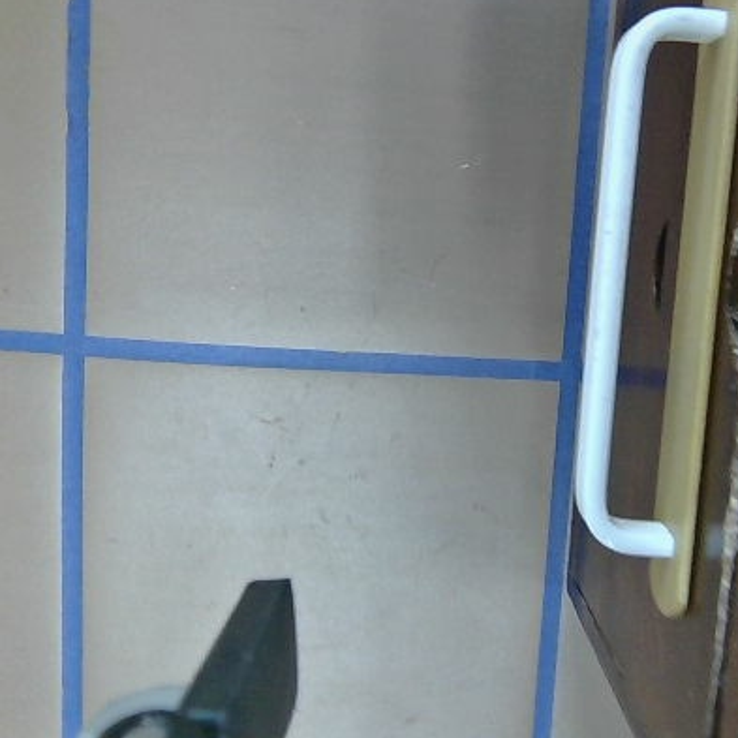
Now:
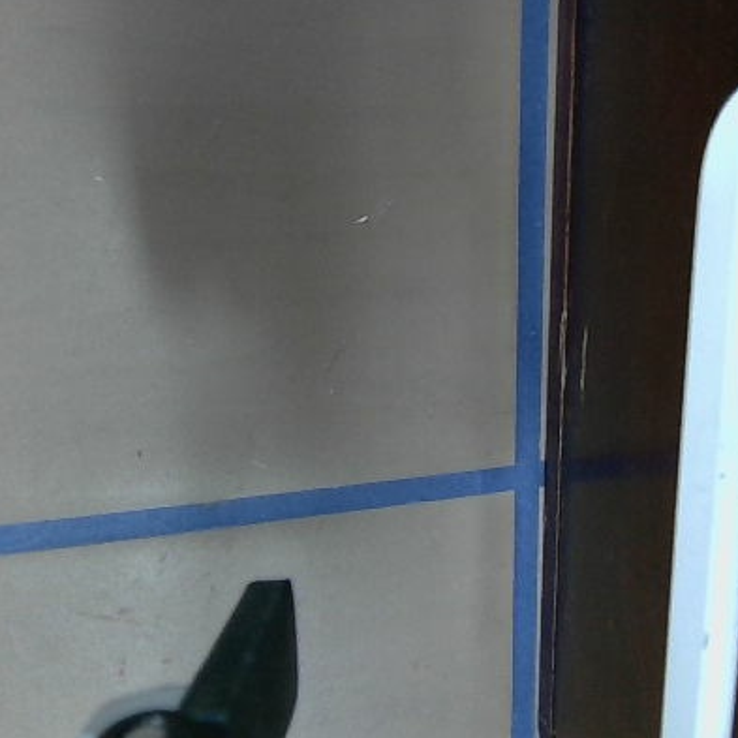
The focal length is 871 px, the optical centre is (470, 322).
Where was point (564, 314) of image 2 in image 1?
hidden
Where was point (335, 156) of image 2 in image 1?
[450, 122]
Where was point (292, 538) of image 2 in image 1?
[395, 387]
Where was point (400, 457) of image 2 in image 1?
[477, 340]
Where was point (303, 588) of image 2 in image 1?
[400, 426]
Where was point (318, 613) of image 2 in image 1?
[408, 448]
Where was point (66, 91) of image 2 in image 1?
[288, 67]
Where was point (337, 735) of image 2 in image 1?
[412, 548]
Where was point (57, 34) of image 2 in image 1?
[287, 32]
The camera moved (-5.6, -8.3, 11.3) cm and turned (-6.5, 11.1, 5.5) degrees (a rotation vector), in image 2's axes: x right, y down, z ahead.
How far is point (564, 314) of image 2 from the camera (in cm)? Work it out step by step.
Same point in image 1: hidden, so can't triangulate
Depth ≈ 30.0 cm
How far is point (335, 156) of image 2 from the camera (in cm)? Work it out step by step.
Same point in image 1: (450, 122)
Lens distortion: small
Corrected for the turn = (450, 122) rotated by (6.5, -11.1, -5.5) degrees = (249, 19)
Disparity in y = 19 − 156 = -137 px
Pixels from centre = 19 − 322 = -303 px
Depth = (focal length × move down − pixels from centre × move ahead) ÷ disparity = (871 × (-8.3) − (-303) × 11.3) ÷ (-137) = (-7229.3 − (-3423.9)) ÷ (-137) = -3805.4 ÷ (-137) = 27.8 cm
